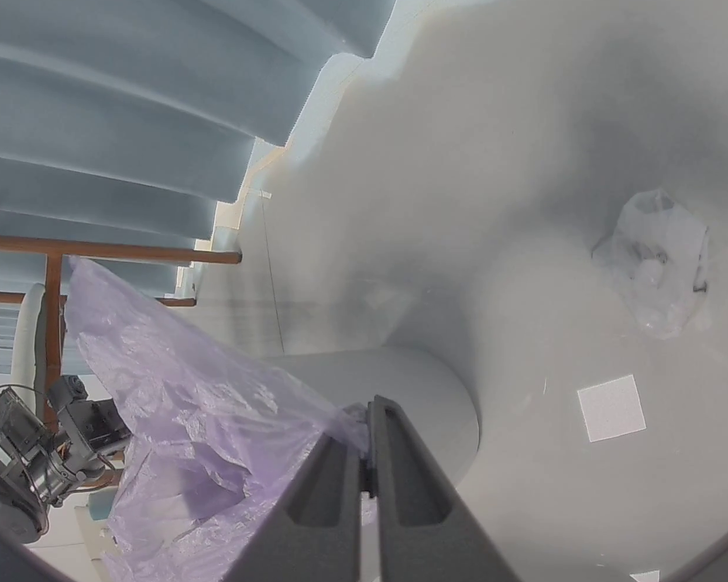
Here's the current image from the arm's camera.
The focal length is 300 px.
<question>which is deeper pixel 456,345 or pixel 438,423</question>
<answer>pixel 456,345</answer>
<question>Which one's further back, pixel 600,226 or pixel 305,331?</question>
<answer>pixel 305,331</answer>
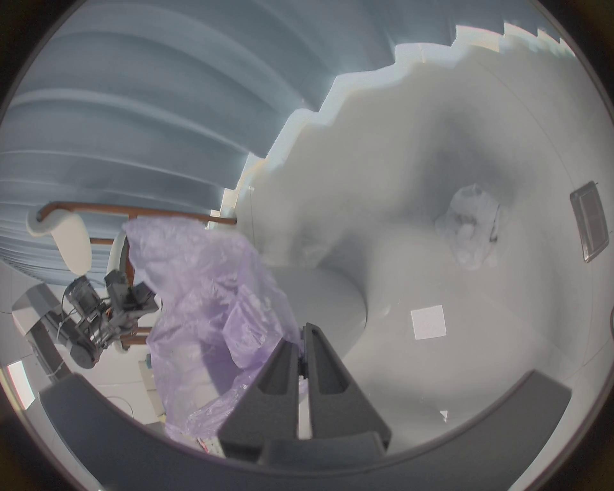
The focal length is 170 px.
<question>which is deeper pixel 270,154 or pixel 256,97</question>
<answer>pixel 270,154</answer>
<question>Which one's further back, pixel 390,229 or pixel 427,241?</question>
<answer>pixel 390,229</answer>
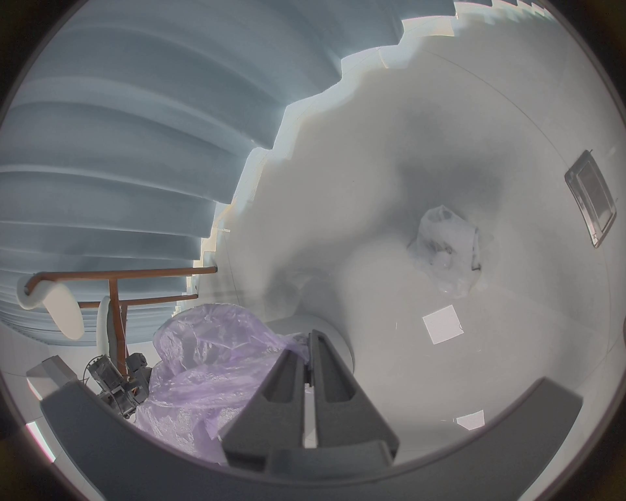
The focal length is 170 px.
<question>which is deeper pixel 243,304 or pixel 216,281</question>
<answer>pixel 216,281</answer>
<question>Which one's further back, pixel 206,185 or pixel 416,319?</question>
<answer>pixel 206,185</answer>
